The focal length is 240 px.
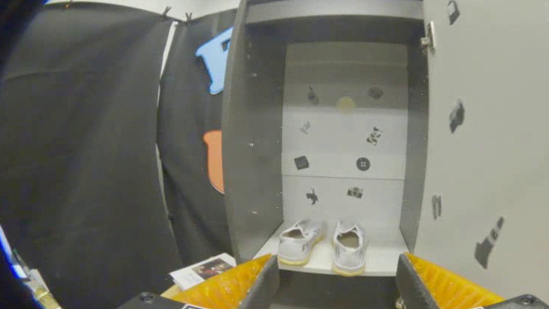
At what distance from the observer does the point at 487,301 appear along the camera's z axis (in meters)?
0.055

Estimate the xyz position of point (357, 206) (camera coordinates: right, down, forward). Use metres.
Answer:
(0.230, 0.169, 0.642)

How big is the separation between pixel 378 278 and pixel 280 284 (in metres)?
0.299

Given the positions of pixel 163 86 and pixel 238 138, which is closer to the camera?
pixel 238 138

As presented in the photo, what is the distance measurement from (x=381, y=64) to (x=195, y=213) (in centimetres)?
100.8

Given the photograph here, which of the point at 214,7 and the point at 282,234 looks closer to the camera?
the point at 282,234

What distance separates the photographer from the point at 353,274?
0.398 m

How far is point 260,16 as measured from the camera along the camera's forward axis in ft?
1.405

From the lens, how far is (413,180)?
1.590 feet

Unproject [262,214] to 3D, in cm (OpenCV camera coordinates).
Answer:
(-3.4, 16.2, 56.7)

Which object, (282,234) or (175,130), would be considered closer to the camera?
(282,234)

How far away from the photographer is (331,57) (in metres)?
0.649

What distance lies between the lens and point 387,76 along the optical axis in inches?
23.57

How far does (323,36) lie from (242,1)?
24.7cm

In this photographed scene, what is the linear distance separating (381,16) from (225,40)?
35.75 inches

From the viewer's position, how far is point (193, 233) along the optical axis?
3.533 ft

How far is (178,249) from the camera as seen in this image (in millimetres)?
1125

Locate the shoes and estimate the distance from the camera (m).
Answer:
(349, 254), 0.415 m
